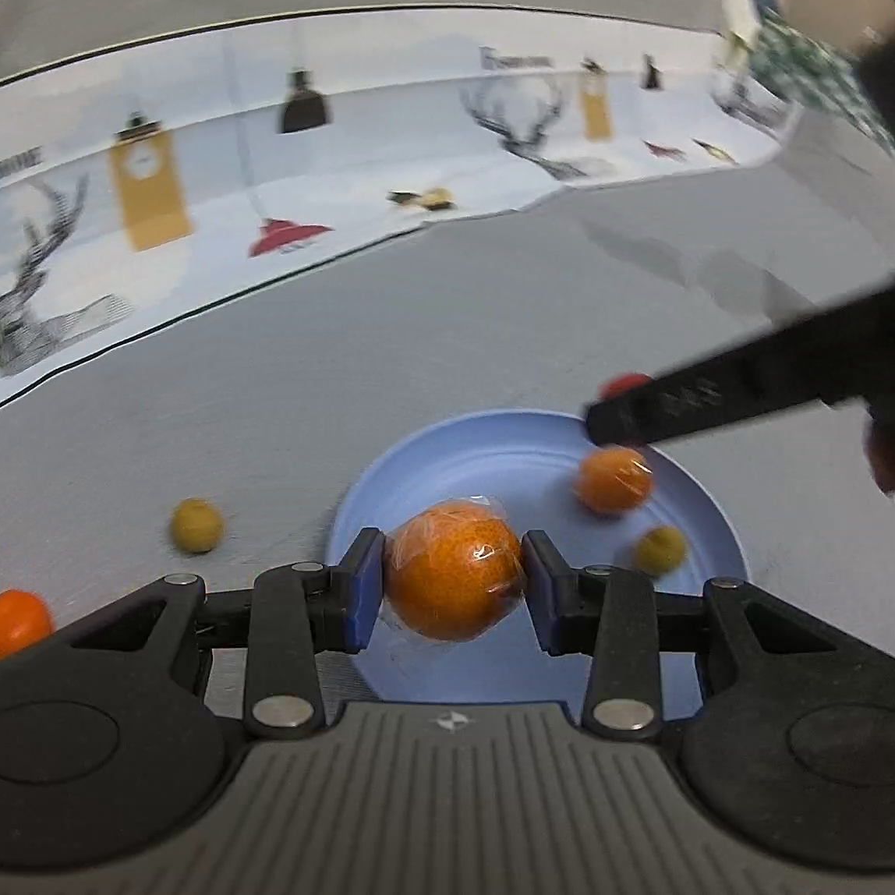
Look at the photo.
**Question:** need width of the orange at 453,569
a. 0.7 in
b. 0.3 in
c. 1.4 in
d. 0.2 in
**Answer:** c

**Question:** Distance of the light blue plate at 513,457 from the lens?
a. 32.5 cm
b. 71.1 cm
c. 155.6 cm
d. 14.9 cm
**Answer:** a

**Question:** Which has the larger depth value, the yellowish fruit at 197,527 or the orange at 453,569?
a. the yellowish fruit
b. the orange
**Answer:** a

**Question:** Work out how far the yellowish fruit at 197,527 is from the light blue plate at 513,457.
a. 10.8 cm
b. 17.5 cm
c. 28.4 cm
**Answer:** b

